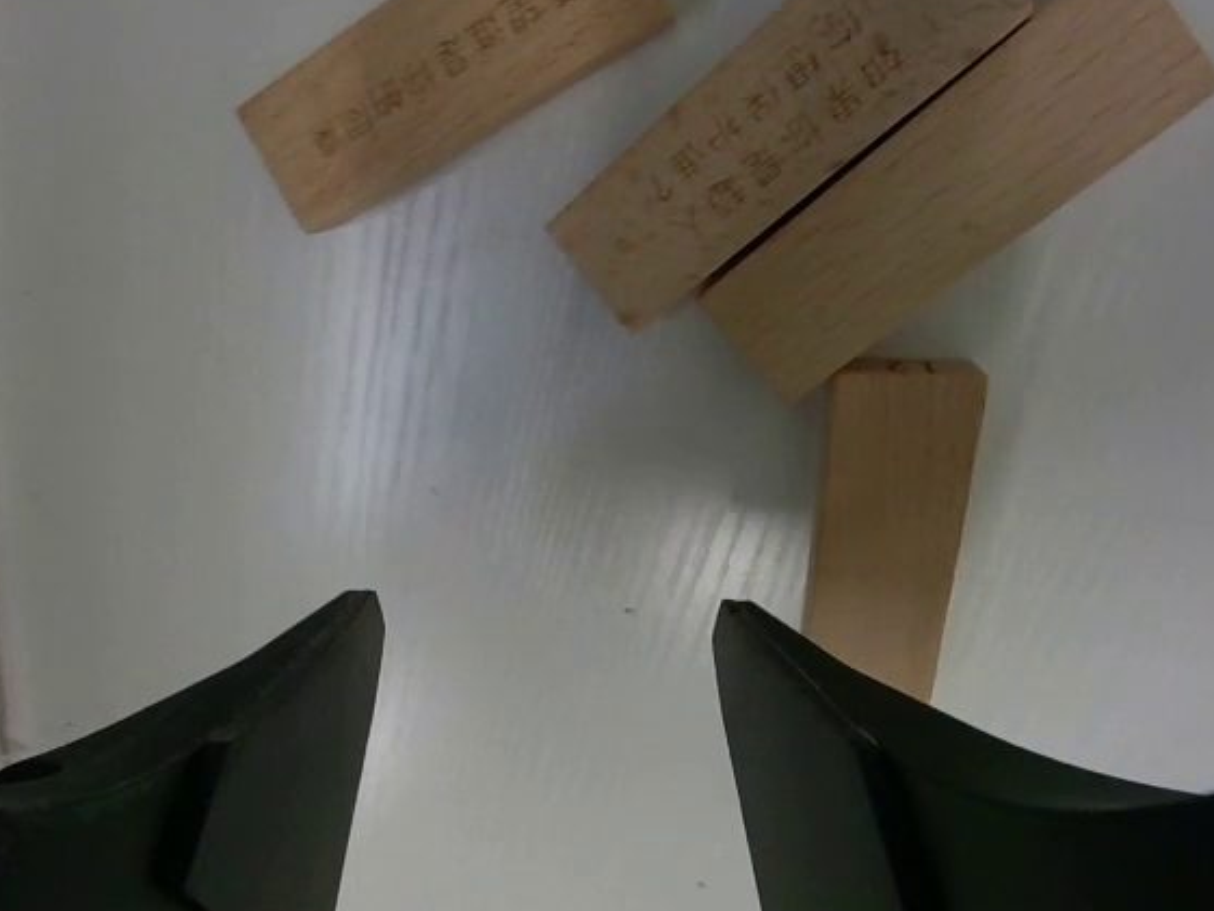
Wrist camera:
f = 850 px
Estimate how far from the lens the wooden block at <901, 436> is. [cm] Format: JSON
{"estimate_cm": 14.3}
